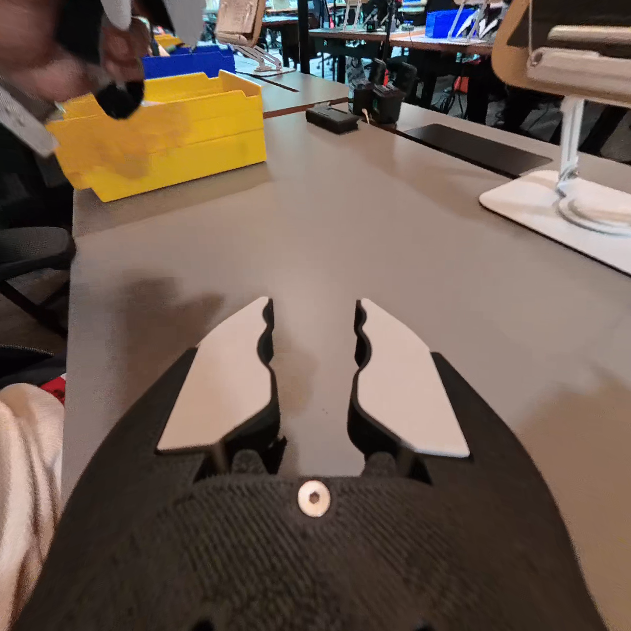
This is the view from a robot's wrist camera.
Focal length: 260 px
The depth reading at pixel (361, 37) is 189.1 cm.
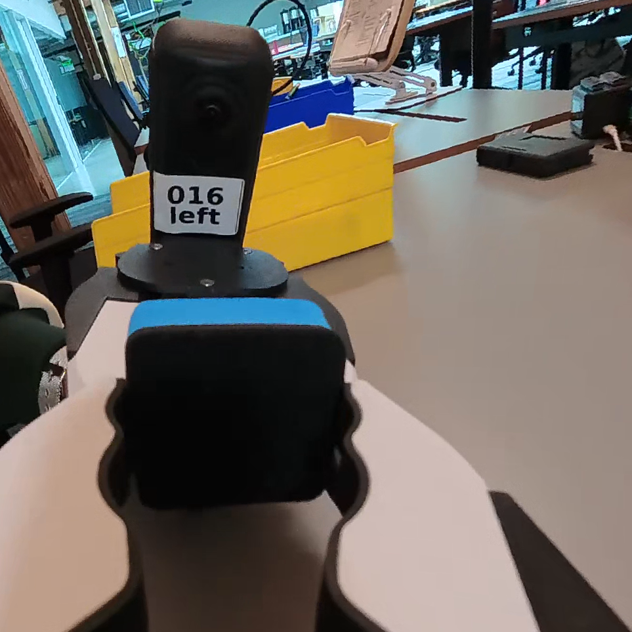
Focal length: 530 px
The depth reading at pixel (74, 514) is 7.6 cm.
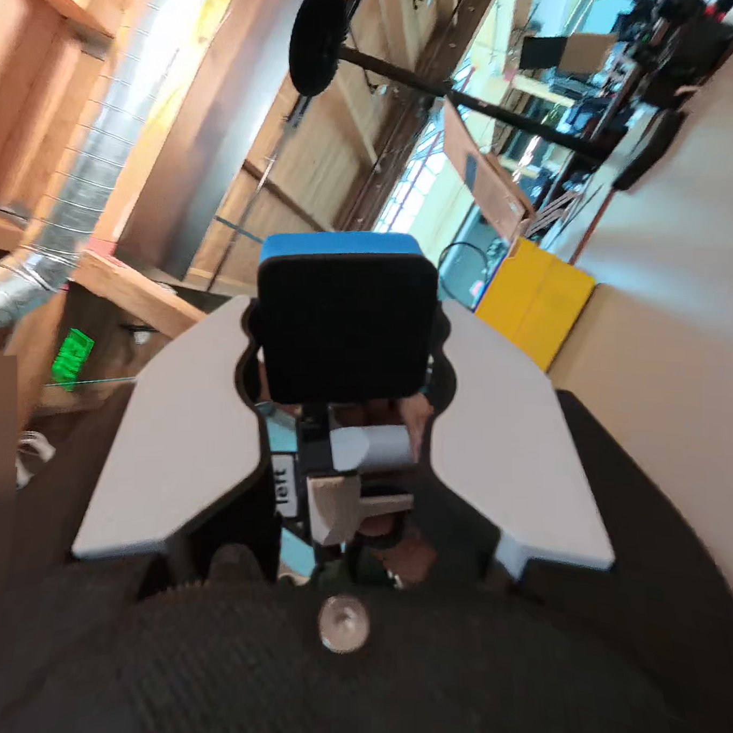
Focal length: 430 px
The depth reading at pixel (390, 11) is 455.8 cm.
